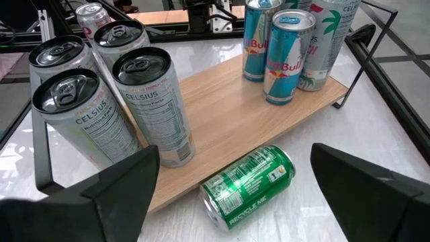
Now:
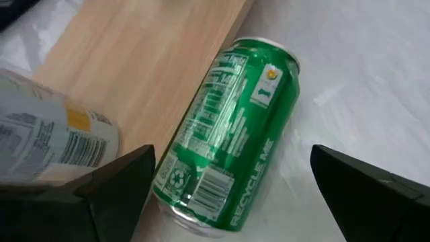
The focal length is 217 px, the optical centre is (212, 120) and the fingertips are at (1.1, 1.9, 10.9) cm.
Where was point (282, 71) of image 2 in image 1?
[286, 171]
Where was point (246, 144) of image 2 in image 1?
[255, 192]
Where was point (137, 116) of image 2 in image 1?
[206, 148]
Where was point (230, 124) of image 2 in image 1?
[253, 179]
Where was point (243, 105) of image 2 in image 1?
[263, 175]
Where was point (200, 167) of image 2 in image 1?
[232, 189]
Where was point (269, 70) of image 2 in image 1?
[281, 168]
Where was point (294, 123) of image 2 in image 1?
[278, 199]
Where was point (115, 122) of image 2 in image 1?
[194, 144]
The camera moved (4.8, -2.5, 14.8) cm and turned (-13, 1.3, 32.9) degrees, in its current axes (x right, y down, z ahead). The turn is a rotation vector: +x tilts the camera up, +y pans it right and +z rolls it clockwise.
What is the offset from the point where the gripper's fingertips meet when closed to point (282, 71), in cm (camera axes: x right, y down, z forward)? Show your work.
Same point in image 1: (286, 171)
Lens distortion: small
Without the rotation = (286, 171) rotated by (13, -1.3, -32.9) degrees = (282, 77)
Parallax in y = 77 − 71 = 6 px, too small to triangulate
Depth ≈ 13.1 cm
Right of the camera = (x − centre x) × depth ÷ focal length = (282 − 212) × 13.1 ÷ 217 = 4.2 cm
Down from the camera = (y − centre y) × depth ÷ focal length = (71 − 120) × 13.1 ÷ 217 = -3.0 cm
From the fingertips = (right, down, depth) − fingertips = (4.2, -3.0, 13.1) − (1.1, 1.9, 10.9) = (3.1, -4.9, 2.2) cm
Would the fingertips close on that exact spot? no
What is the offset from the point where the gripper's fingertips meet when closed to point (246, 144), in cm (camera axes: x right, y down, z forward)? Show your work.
Same point in image 1: (255, 192)
Lens distortion: small
Without the rotation = (255, 192) rotated by (13, -1.3, -32.9) degrees = (266, 111)
Parallax in y = 111 − 144 = -33 px
Pixels from centre = 111 − 120 = -9 px
Depth = (focal length × move down − pixels from centre × move ahead) ÷ parallax = (217 × (-2.5) − (-9) × 14.8) ÷ (-33) = (-542.5 − (-133.2)) ÷ (-33) = -409.3 ÷ (-33) = 12.4 cm
Right of the camera = (x − centre x) × depth ÷ focal length = (246 − 212) × 12.4 ÷ 217 = 1.9 cm
Down from the camera = (y − centre y) × depth ÷ focal length = (144 − 120) × 12.4 ÷ 217 = 1.4 cm
From the fingertips = (right, down, depth) − fingertips = (1.9, 1.4, 12.4) − (1.1, 1.9, 10.9) = (0.8, -0.5, 1.5) cm
Would the fingertips close on that exact spot? no
